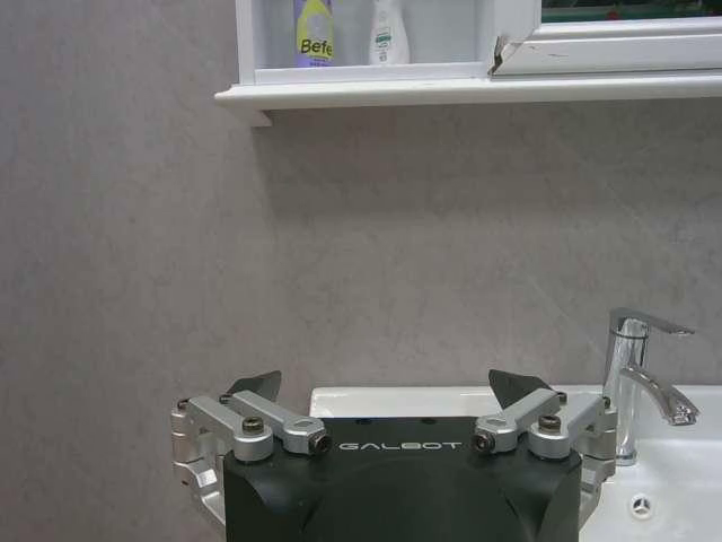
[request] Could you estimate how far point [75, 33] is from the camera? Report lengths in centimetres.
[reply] 58.1 centimetres
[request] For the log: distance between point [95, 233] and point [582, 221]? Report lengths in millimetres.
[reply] 667 millimetres
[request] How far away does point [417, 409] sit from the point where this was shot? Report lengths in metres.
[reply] 0.595 metres
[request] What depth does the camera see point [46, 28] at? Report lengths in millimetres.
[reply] 581 millimetres
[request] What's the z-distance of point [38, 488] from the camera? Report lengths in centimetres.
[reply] 67.8 centimetres
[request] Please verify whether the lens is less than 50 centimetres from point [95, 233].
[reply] no
